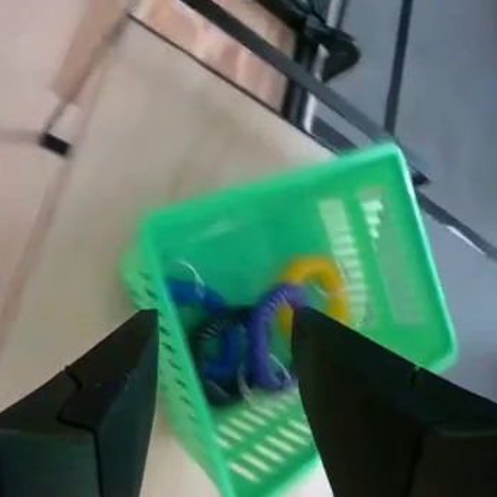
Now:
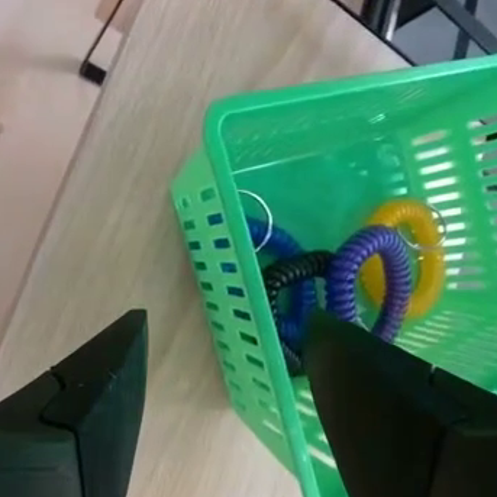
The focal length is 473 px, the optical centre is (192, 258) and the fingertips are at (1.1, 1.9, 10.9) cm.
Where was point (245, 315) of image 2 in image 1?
[176, 366]
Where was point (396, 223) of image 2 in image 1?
[305, 276]
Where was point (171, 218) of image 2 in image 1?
[123, 283]
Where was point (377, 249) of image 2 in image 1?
[289, 301]
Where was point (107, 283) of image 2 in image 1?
[72, 335]
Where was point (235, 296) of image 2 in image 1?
[168, 351]
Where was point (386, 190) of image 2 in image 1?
[297, 249]
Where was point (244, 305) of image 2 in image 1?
[174, 358]
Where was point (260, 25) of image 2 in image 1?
[190, 122]
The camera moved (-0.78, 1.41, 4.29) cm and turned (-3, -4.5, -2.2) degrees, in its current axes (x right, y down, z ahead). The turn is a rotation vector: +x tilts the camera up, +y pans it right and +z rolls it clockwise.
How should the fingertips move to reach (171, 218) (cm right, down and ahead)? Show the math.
Match in image 1: (123, 283)
Lens distortion: small
Without the rotation = (123, 283) rotated by (3, 4.5, 2.2) degrees = (160, 256)
Shift in y = 256 - 218 = 38 px
Pixels from centre = 256 - 258 = -2 px
Depth = (focal length * move down - pixels from centre * move ahead) / shift = (473 * 1.41 - (-2) * 4.29) / 38 = (666.93 - (-8.58)) / 38 = 675.51 / 38 = 17.8 cm
Right of the camera = (x - centre x) * depth / focal length = (171 - 192) * 17.8 / 473 = -0.8 cm
Down from the camera = (y - centre y) * depth / focal length = (218 - 258) * 17.8 / 473 = -1.5 cm
From the fingertips = (right, down, depth) - fingertips = (-0.8, -1.5, 17.8) - (1.1, 1.9, 10.9) = (-1.9, -3.4, 6.9) cm
Between the fingers? no
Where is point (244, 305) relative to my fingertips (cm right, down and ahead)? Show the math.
Match in image 1: (174, 358)
Lens distortion: small
Without the rotation = (174, 358) rotated by (3, 4.5, 2.2) degrees = (208, 332)
Shift in x = 208 - 244 = -36 px
Pixels from centre = 208 - 192 = 16 px
Depth = (focal length * move right - pixels from centre * move ahead) / shift = (473 * (-0.78) - 16 * 4.29) / (-36) = (-368.94 - 68.64) / (-36) = -437.58 / (-36) = 12.2 cm
Right of the camera = (x - centre x) * depth / focal length = (244 - 192) * 12.2 / 473 = 1.3 cm
Down from the camera = (y - centre y) * depth / focal length = (305 - 258) * 12.2 / 473 = 1.2 cm
From the fingertips = (right, down, depth) - fingertips = (1.3, 1.2, 12.2) - (1.1, 1.9, 10.9) = (0.2, -0.7, 1.3) cm
Between the fingers? maybe
